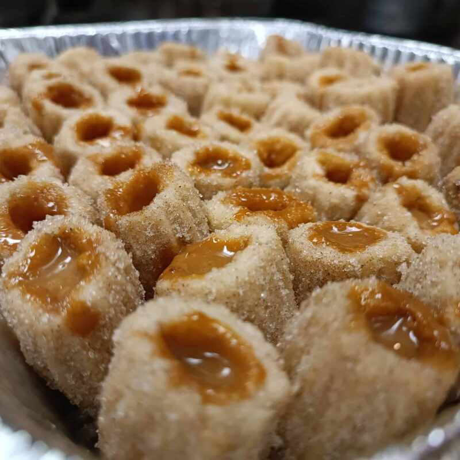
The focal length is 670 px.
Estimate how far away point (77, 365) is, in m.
0.136
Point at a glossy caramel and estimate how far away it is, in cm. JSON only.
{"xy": [271, 205], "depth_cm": 17.0}
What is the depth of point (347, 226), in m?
0.161
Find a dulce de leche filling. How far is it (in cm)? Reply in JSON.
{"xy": [209, 358], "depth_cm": 11.9}
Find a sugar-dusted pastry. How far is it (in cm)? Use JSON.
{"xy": [237, 275], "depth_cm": 13.6}
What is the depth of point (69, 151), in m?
0.186
